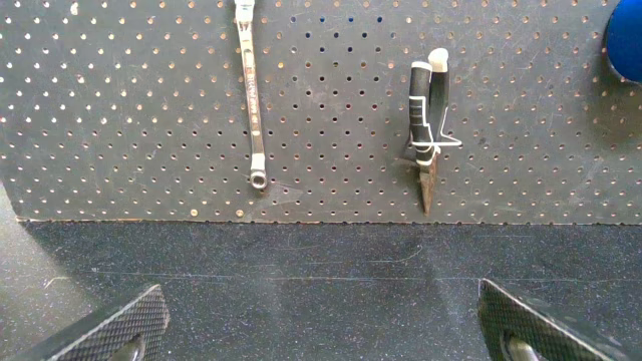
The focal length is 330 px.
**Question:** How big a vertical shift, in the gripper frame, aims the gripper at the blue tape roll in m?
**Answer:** 0.043 m up.

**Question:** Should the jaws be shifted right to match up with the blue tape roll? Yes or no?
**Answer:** yes

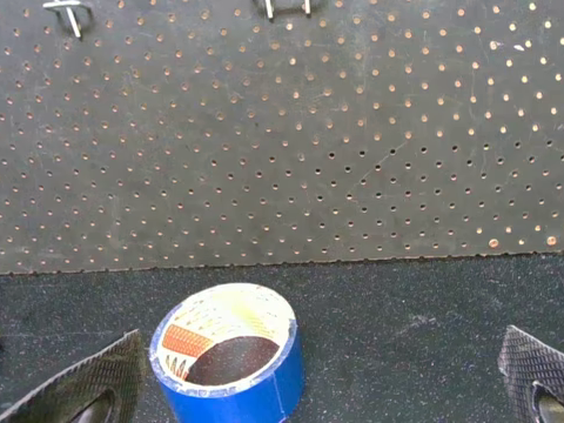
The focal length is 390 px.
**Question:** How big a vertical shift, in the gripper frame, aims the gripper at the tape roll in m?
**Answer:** 0.163 m down.

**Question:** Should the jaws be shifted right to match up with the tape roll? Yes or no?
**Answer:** no

